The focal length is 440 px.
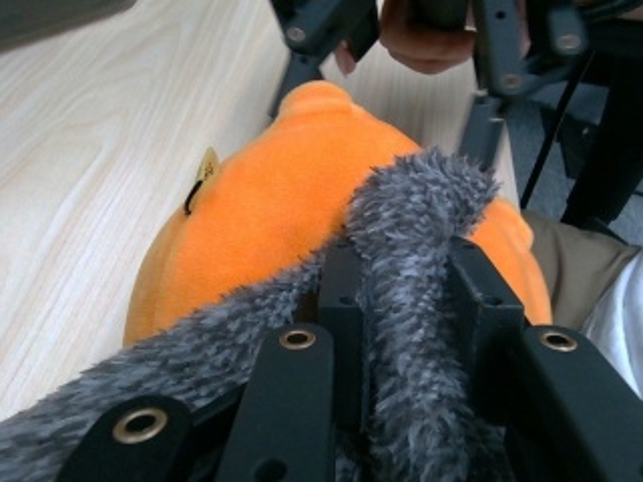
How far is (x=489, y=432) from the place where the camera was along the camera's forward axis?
73 mm

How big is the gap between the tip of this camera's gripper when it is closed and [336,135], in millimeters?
45

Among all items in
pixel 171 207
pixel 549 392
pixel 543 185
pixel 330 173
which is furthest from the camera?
pixel 543 185

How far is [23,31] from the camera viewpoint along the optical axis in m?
0.281

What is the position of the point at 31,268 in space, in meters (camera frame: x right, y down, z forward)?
(-0.121, 0.011, 0.193)

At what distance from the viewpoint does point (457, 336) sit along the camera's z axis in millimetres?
81

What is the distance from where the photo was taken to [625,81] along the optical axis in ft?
1.222

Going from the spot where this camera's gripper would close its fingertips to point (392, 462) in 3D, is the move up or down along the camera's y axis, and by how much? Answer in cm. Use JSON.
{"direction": "down", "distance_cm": 2.8}

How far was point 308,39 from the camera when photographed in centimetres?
15.7

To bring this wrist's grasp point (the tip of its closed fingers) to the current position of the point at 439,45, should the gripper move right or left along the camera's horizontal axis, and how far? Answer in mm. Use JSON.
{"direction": "right", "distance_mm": 36}

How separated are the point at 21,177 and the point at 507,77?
0.723ft

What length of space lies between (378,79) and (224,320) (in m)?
0.257

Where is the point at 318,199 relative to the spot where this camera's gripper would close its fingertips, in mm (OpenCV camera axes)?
(-21, -19, 8)

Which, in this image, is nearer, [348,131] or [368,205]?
[368,205]

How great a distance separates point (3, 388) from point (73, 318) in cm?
3.1

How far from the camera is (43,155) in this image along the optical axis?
0.229 m

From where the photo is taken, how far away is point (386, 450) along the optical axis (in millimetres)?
70

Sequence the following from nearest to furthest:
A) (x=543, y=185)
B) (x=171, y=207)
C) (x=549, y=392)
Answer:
(x=549, y=392) < (x=171, y=207) < (x=543, y=185)

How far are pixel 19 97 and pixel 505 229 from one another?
26.3 centimetres

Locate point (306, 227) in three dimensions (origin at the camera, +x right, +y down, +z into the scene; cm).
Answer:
(-0.4, -0.3, 11.5)

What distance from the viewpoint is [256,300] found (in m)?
0.090

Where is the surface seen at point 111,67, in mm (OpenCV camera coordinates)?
(-126, -105, 274)

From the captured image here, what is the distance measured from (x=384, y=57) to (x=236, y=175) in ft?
0.771

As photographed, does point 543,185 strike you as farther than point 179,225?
Yes

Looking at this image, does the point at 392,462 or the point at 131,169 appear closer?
the point at 392,462

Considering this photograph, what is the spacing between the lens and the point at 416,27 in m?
0.203

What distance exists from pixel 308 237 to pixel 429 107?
0.693 ft
